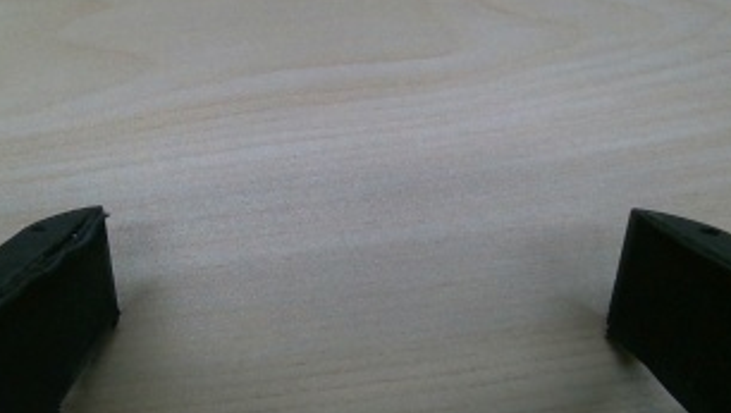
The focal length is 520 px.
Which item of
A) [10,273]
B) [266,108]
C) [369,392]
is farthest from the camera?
[266,108]

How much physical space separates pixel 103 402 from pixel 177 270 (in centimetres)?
2.7

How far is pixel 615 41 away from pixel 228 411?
0.125 m

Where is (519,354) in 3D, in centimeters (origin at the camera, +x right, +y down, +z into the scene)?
(2.9, 2.8, 10.1)

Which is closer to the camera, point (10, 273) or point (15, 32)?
point (10, 273)

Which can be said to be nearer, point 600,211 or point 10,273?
point 10,273

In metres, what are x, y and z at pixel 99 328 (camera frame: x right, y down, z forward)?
(-0.044, 0.020, 0.082)

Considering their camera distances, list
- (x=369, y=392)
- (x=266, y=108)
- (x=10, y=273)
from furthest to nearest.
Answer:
(x=266, y=108)
(x=369, y=392)
(x=10, y=273)

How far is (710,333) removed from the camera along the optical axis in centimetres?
7.1

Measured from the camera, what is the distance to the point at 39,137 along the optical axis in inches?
4.39

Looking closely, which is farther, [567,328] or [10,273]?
[567,328]

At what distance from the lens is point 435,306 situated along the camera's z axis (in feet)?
0.338

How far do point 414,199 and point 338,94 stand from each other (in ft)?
0.104

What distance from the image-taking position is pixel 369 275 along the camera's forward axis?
104 mm

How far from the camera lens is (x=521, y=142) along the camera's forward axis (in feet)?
0.395

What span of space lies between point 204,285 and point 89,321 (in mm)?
26

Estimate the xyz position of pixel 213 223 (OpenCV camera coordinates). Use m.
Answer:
(-0.032, 0.004, 0.106)

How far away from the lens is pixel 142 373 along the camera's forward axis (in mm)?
93

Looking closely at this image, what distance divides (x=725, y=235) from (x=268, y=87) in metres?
0.092

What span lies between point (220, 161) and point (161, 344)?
0.041m

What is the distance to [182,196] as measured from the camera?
0.355ft

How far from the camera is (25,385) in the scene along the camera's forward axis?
62 millimetres

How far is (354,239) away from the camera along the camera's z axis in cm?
10.7
